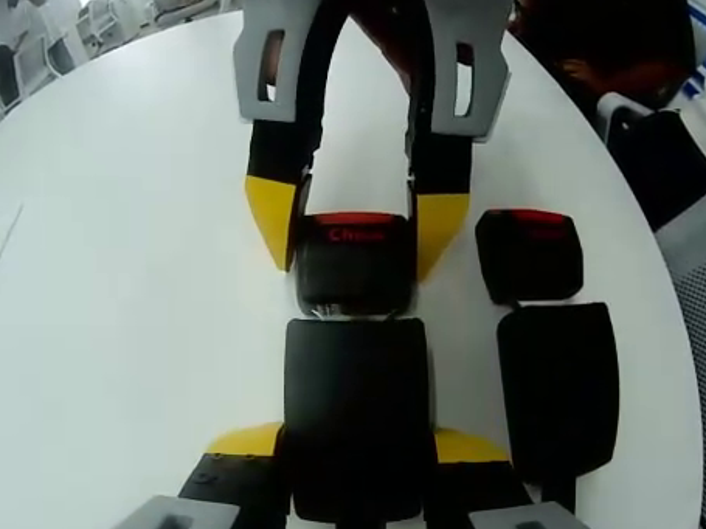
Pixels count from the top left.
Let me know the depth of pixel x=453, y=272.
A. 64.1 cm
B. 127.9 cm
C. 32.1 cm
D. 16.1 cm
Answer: D.
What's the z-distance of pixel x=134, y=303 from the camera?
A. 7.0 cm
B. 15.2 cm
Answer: B.
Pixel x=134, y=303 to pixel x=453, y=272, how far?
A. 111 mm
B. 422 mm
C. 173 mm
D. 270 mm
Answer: C.
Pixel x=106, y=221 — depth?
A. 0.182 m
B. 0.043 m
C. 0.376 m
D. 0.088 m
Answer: A.
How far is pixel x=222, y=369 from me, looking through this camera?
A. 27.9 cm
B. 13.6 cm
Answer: B.
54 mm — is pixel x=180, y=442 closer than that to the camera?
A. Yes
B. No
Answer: B.
